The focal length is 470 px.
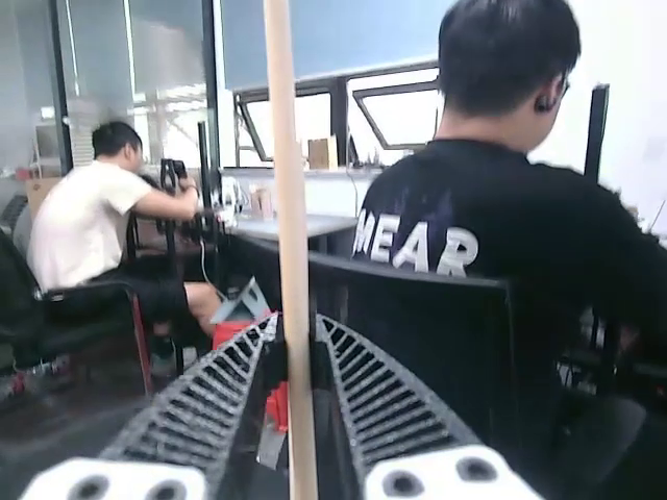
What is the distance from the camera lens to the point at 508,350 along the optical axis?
0.540 meters

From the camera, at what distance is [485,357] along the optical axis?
564 mm

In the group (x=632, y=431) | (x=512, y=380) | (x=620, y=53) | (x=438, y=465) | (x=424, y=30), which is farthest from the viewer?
(x=424, y=30)

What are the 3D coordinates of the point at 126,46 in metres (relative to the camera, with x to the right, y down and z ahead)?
(-1.460, -1.382, 3.191)

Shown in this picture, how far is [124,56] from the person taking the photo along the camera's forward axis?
320.8 centimetres

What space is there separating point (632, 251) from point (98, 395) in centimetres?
196.6

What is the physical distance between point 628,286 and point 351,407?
58.7 cm

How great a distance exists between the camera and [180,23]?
10.084 ft

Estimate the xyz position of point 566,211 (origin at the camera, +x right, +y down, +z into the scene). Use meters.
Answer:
(0.261, -0.045, 0.550)

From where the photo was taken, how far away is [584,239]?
554 mm

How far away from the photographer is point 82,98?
3.221m

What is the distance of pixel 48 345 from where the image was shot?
1670mm

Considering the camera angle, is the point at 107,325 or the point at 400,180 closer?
the point at 400,180

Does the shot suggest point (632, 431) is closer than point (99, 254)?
Yes

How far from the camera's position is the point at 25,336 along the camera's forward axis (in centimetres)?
161.8

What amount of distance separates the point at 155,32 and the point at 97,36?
401 mm

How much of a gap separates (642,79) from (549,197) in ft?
4.271

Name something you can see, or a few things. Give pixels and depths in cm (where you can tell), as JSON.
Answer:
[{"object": "chopstick", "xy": [287, 208], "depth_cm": 13.1}, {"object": "windows", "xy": [314, 116]}]
